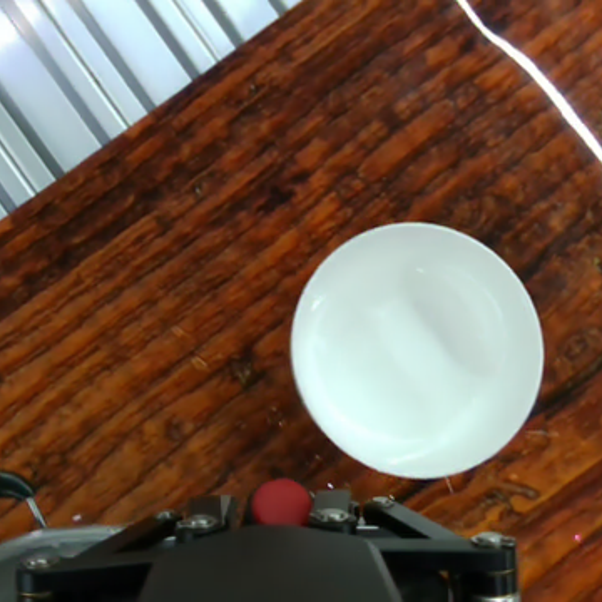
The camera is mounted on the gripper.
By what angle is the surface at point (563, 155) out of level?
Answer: 0°
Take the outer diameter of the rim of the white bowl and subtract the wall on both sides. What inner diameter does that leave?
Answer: 5.7 inches
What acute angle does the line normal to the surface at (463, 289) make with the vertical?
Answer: 53°
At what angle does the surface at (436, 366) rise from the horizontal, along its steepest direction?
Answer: 5°
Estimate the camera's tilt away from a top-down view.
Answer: 9°
